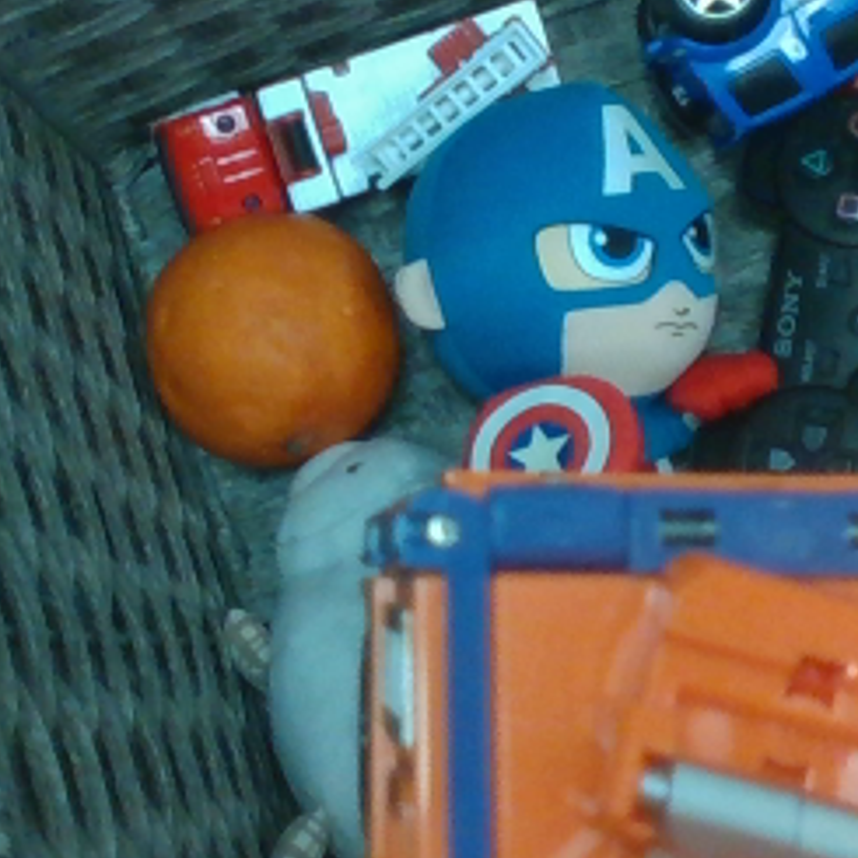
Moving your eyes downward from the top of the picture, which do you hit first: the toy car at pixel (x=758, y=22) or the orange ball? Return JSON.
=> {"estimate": "the toy car"}
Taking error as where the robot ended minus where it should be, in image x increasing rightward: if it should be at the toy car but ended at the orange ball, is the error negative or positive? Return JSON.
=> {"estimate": "negative"}
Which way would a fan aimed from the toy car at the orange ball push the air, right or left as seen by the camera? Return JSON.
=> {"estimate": "left"}
